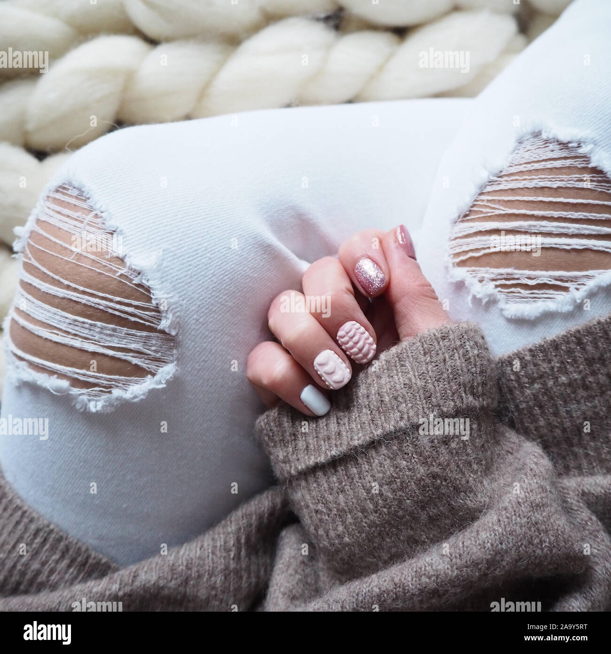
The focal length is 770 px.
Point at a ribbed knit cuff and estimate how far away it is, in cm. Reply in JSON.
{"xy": [387, 399], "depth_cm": 33.1}
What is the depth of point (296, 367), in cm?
33.6
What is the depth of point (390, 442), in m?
0.330
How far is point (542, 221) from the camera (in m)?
0.326
